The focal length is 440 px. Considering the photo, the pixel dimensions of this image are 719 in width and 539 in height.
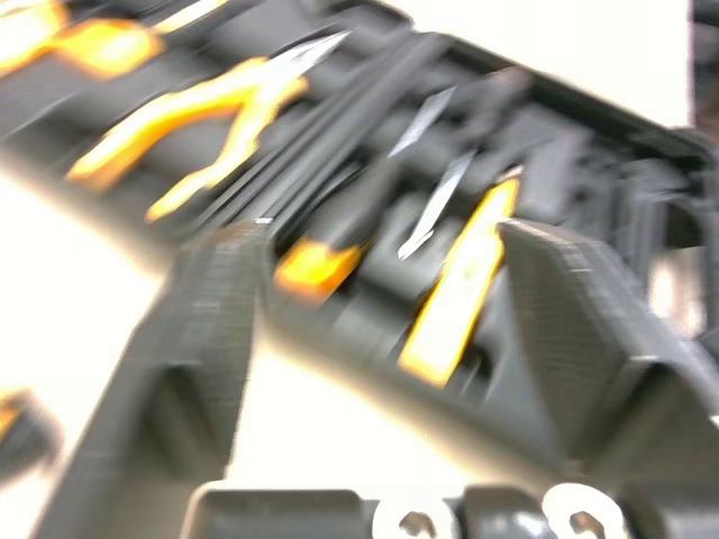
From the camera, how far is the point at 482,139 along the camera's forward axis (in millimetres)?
248

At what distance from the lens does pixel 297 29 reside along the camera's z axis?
0.936ft

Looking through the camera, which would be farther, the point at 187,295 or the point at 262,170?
the point at 262,170

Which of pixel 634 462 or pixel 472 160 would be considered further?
pixel 472 160

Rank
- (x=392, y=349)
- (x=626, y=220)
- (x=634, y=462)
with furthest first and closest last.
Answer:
(x=626, y=220) > (x=392, y=349) > (x=634, y=462)

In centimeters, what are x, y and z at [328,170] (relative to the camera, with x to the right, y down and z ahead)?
(-1.5, -4.7, 21.1)

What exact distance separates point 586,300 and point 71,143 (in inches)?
9.36

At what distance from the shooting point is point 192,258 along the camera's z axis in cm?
7.4

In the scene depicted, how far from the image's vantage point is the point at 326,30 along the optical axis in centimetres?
29.1

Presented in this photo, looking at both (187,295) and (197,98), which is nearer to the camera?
(187,295)

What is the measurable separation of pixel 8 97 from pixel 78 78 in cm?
3.5

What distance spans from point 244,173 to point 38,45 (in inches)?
6.72

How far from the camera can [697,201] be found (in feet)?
0.88

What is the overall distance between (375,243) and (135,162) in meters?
0.12

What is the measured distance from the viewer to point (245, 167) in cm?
20.6

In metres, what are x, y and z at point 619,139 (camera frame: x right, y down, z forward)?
(0.179, -0.089, 0.301)

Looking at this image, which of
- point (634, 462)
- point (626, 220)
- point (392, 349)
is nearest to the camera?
point (634, 462)

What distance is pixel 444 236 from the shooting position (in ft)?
0.67

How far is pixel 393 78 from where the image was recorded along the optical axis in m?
0.27

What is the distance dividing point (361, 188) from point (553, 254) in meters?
0.14

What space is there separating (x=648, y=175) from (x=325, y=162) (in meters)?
0.21

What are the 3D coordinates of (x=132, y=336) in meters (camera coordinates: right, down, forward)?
(-0.033, 0.010, 0.063)

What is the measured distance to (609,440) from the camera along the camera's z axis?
6.7 centimetres
